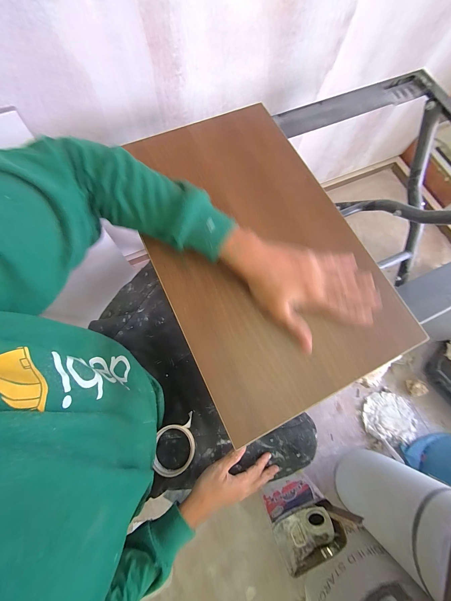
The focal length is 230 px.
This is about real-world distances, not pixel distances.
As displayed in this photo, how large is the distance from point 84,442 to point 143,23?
2.033 feet

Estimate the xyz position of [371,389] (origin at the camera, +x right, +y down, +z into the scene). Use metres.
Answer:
(0.528, 0.323, 0.836)

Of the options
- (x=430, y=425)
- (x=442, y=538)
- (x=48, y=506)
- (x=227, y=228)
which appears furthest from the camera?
(x=430, y=425)

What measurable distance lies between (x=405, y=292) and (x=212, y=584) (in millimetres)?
953

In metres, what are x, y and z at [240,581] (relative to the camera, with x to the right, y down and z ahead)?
(0.045, 0.822, 0.678)

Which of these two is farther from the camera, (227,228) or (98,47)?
(98,47)

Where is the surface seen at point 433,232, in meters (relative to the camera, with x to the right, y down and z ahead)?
(0.881, -0.288, 0.980)

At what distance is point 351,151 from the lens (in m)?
0.929

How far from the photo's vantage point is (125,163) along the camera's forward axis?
10.51 inches

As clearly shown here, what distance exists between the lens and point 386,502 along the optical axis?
22.55 inches

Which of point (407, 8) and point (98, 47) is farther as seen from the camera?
point (407, 8)

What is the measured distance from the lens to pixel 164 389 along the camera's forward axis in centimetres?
55.4

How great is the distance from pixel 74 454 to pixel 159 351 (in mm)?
334

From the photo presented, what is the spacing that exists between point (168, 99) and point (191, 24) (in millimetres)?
124

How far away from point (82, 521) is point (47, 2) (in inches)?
24.91

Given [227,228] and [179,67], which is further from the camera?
[179,67]

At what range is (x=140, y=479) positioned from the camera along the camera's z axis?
1.037 feet

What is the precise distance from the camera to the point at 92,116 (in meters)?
0.462

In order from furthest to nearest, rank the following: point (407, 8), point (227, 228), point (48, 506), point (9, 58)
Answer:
point (407, 8), point (9, 58), point (227, 228), point (48, 506)

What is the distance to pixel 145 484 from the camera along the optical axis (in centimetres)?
33.6

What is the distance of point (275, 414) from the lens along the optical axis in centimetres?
28.7

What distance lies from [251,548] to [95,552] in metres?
0.741

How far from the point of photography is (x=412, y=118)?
3.051 ft
